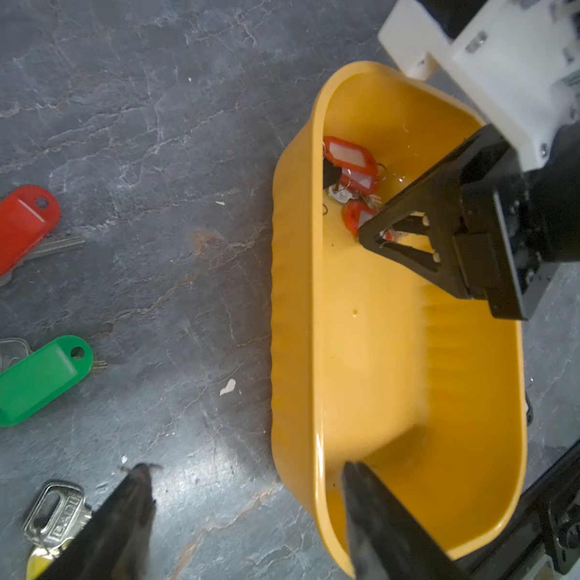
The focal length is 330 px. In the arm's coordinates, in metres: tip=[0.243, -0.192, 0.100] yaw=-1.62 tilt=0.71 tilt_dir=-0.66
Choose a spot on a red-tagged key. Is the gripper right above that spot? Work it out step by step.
Red-tagged key: at (14, 226)
Going straight down, the gripper lands at: (171, 406)
Offset right in the picture ≈ -0.076 m
Offset up in the picture ≈ 0.084 m
Picture right, in the arm's axes = (cos(yaw), sin(yaw)) = (cos(-1.62), sin(-1.62)) = (-0.049, -0.999)
Picture up, in the arm's axes = (-sin(yaw), cos(yaw)) = (0.999, -0.049)
Move = offset right × picture right + offset up × picture up = -0.076 × (-0.049, -0.999) + 0.084 × (0.999, -0.049) = (0.088, 0.072) m
Target = tip + move = (0.243, -0.192) + (0.088, 0.072) = (0.331, -0.120) m
Length of the move = √(0.088² + 0.072²) = 0.114 m
Lined up (within 0.02 m)? 0.114 ≥ 0.02, so no
